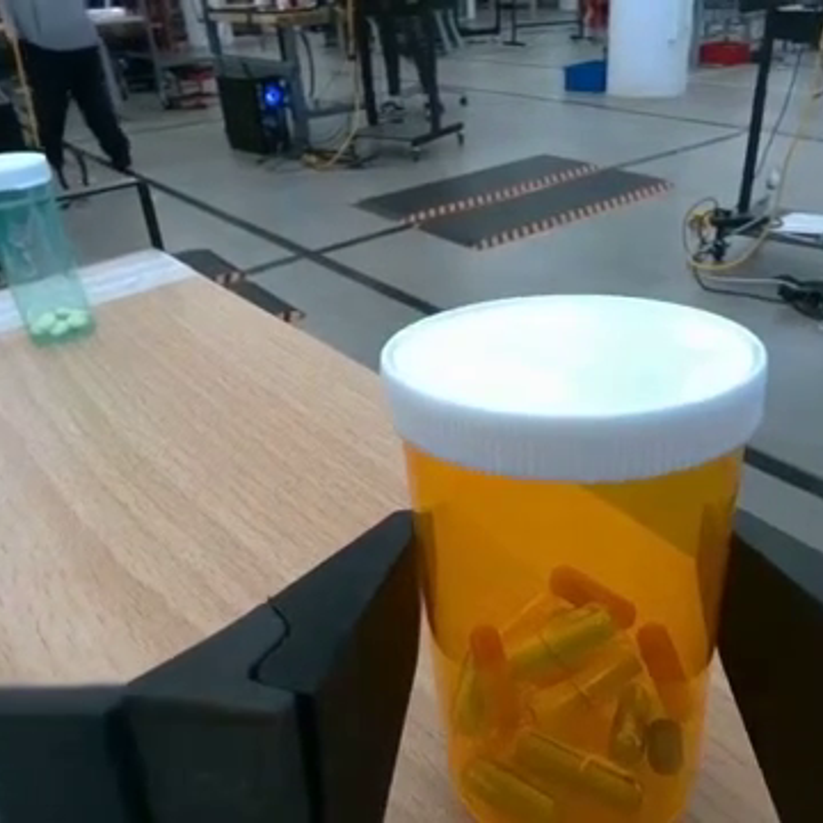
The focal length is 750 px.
**Reading the camera's view from left to right, is the gripper reached before the green bottle @ (24, 241)?
A) yes B) no**
B) no

**In the camera's view, which direction should the gripper travel to get farther from the green bottle @ (24, 241), right or left?
A) left B) right**
B) right

**Splitting the photo down the middle, which half would be safe to throw away if the big orange bottle @ (570, 549) is needed, right or left?
A) left B) right**
A) left

**With scissors working up from the picture's bottom, which of the big orange bottle @ (570, 549) or the green bottle @ (24, 241) do they reach first?
A) the big orange bottle B) the green bottle**
A) the big orange bottle

**Is the horizontal gap from the big orange bottle @ (570, 549) to the right edge bigger than half the image width?
A) no B) yes**
A) no

